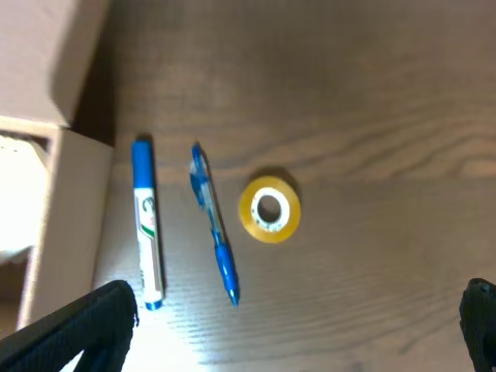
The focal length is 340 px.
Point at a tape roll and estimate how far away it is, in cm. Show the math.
Location: (270, 231)
Edge pixels: (246, 187), (292, 233)
Apparent size = sqrt((292 - 246)^2 + (233 - 187)^2) = 65 px
Physical size: about 5.7 cm
Depth = focal length * physical size / apparent size = 340 * 5.7 / 65 = 29.8 cm
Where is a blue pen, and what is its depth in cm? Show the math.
Location: (200, 181)
Edge pixels: (192, 150), (235, 305)
Apparent size = sqrt((235 - 192)^2 + (305 - 150)^2) = 161 px
Physical size: about 14.1 cm
Depth = focal length * physical size / apparent size = 340 * 14.1 / 161 = 29.8 cm
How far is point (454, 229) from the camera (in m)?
0.354
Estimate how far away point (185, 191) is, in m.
0.292
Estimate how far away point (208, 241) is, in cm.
29.6
